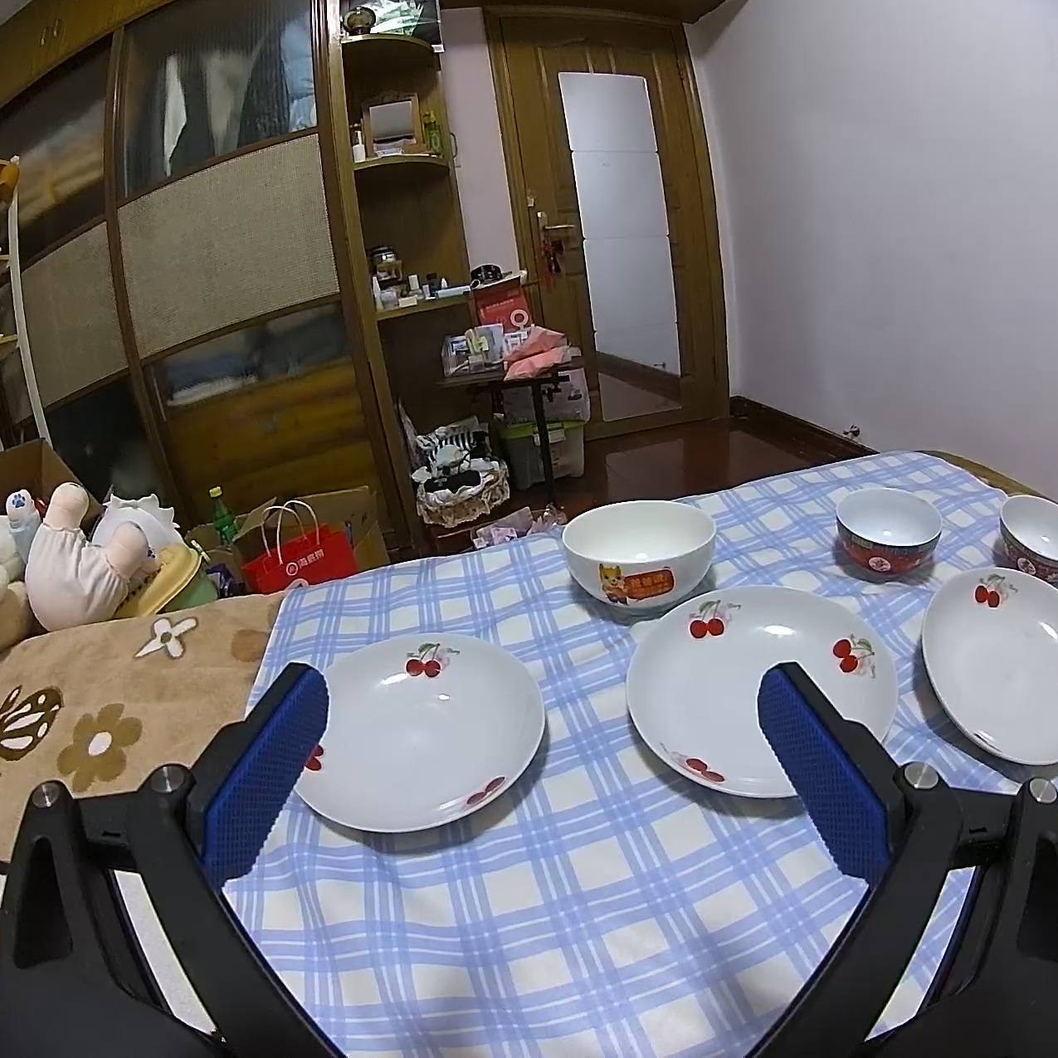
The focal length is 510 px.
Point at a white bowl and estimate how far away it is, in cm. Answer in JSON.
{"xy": [655, 538], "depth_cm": 48.5}
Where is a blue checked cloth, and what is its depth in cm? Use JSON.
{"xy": [617, 906], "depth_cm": 20.7}
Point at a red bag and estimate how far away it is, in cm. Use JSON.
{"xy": [318, 558], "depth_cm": 98.9}
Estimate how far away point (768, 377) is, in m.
2.031
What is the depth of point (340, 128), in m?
0.971
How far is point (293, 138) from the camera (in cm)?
95.4
